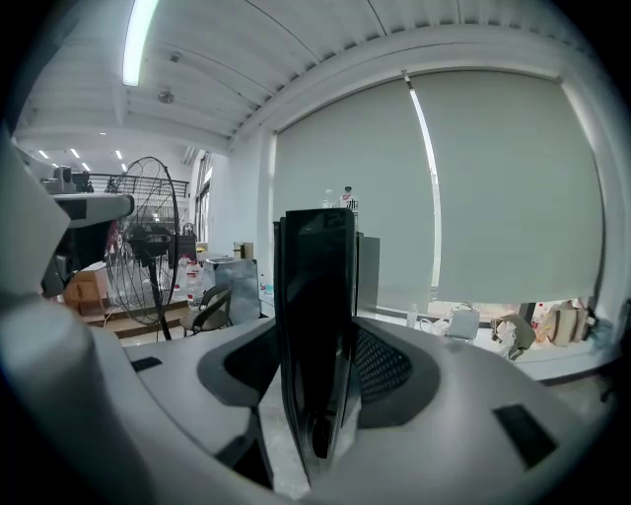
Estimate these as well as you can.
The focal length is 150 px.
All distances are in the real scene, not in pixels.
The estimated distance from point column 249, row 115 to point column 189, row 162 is 239.6 in.
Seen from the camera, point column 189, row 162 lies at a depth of 197.9 in.
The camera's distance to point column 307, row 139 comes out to 59.2 in.
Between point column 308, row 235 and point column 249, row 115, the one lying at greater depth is point column 249, row 115.
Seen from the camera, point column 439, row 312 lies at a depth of 34.3 in.
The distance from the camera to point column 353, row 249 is 3.3 in.
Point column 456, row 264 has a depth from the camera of 31.3 in.
